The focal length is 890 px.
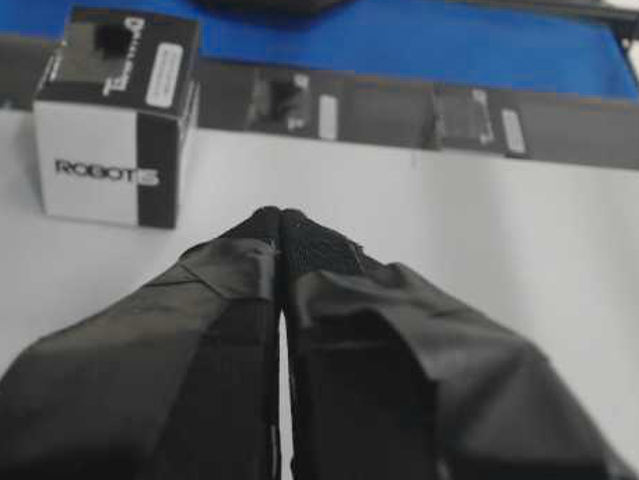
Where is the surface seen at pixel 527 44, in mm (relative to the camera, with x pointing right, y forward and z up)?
(170, 724, 160)

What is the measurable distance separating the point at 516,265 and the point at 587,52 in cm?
45.2

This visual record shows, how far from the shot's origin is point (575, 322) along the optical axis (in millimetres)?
316

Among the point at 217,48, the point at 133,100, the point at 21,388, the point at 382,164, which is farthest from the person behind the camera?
the point at 217,48

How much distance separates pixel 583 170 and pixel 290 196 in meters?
0.13

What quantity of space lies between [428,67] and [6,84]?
31.4 cm

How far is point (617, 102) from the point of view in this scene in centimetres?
60.4

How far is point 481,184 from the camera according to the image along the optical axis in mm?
362

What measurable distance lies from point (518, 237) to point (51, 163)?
174mm

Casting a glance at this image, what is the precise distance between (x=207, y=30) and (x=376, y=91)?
0.18 meters

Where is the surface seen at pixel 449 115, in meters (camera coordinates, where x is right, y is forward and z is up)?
(0.069, 0.474, 0.066)

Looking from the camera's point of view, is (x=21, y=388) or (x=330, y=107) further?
(x=330, y=107)

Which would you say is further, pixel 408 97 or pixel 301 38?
pixel 301 38

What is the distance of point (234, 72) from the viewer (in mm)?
565

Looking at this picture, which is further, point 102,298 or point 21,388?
point 102,298

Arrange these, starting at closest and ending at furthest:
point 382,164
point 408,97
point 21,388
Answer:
point 21,388 < point 382,164 < point 408,97

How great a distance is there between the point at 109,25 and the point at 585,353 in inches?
7.86

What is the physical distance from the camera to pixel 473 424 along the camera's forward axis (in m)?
0.07

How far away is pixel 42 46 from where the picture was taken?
55.7cm

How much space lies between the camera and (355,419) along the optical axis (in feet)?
0.25

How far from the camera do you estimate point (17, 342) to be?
0.28m

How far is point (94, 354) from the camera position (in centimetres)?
8.3

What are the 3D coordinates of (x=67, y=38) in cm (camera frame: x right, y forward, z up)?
(-8.7, 30.1, 6.9)
